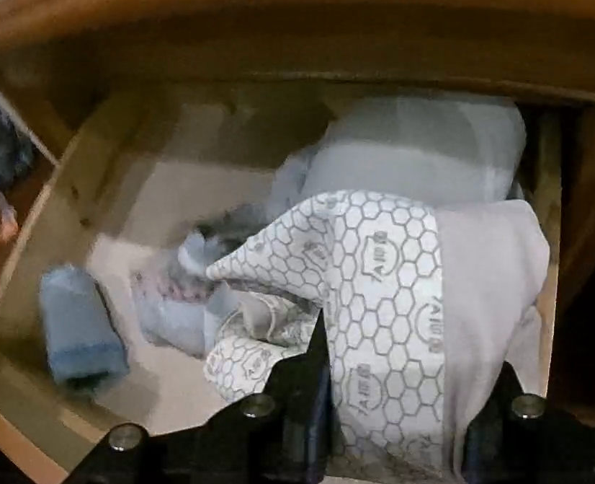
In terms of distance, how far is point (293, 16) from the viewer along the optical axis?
5.52 inches

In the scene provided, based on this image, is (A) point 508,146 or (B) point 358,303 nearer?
(B) point 358,303

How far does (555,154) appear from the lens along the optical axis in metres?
0.20

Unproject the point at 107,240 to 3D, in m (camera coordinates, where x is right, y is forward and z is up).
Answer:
(-0.165, 0.358, -0.002)

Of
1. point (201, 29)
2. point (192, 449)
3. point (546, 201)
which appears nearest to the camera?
point (192, 449)

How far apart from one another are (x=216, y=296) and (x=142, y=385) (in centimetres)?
9.6

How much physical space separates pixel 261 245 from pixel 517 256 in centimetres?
6.7

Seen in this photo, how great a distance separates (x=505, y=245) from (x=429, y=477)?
5.6cm

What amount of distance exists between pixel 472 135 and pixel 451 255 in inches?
5.88

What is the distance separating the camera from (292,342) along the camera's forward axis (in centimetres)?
13.3

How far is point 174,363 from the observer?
288 millimetres

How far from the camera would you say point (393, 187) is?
0.718 ft

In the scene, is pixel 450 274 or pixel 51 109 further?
pixel 51 109

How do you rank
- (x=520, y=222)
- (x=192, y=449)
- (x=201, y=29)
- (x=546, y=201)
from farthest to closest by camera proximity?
(x=546, y=201) → (x=201, y=29) → (x=520, y=222) → (x=192, y=449)

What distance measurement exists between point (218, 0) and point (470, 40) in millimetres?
80

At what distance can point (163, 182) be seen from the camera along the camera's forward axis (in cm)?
36.8

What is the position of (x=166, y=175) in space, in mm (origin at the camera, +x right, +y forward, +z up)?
(-115, 371, 54)

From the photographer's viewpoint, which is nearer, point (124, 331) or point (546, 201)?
point (546, 201)

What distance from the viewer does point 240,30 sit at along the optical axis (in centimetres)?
15.5

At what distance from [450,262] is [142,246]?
300mm

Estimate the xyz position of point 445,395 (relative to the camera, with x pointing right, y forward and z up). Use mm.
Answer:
(28, 80, -31)

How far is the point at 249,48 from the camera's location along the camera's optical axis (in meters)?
0.16

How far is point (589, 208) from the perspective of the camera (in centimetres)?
18.4
